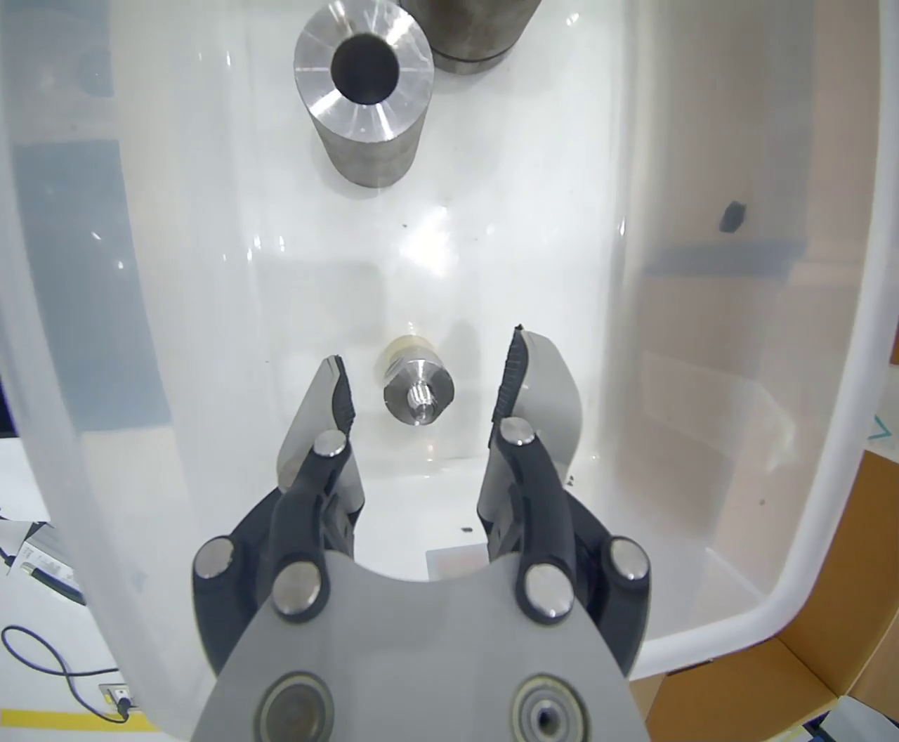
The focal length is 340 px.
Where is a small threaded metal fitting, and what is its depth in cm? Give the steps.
Position in the image: (416, 386)
Opposite edges: (383, 398), (443, 364)
Size in pixels = √((443 - 383)² + (398 - 364)²) = 69 px
Actual size ≈ 2.4 cm
Distance = focal length · actual size / size in pixels = 340 · 2.4 / 69 = 11.8 cm
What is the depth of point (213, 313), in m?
0.14
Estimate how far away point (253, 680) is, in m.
0.04
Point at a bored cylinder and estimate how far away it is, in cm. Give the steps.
Position in the image: (364, 90)
Opposite edges: (299, 93), (430, 93)
Size in pixels = 430 - 299 = 131 px
Actual size ≈ 3.6 cm
Distance = focal length · actual size / size in pixels = 340 · 3.6 / 131 = 9.3 cm
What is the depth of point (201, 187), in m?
0.13
